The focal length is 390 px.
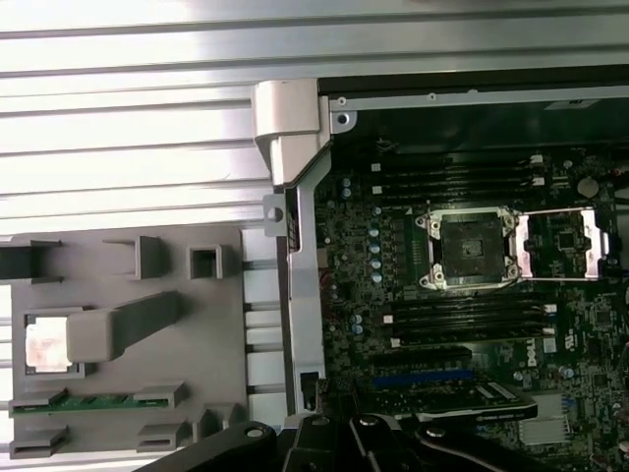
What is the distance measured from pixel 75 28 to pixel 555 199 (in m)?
0.495

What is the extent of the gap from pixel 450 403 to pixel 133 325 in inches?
9.50

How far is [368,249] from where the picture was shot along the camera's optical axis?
1.176 ft

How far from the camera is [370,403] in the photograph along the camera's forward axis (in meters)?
0.310

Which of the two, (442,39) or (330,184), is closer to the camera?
(330,184)

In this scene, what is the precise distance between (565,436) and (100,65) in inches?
22.28

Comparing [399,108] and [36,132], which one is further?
[36,132]

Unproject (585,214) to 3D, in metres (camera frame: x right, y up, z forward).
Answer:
(0.226, 0.021, 0.319)

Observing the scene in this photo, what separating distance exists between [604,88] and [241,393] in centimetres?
35.9

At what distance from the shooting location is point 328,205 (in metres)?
0.358

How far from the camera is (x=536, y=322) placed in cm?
35.3

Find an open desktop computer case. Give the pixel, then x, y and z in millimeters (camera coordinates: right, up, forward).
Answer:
(296,295), at (-9, -29, 208)

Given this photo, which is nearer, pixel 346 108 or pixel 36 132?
pixel 346 108

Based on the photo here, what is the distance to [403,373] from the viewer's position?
0.357 metres

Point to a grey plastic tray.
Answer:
(157, 374)

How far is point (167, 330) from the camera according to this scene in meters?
0.368

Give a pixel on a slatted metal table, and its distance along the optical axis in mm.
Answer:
(129, 97), 380 mm

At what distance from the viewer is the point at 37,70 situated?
0.381 m

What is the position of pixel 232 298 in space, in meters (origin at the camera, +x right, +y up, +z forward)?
(-0.076, -0.055, 0.371)

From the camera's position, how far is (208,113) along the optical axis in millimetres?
381
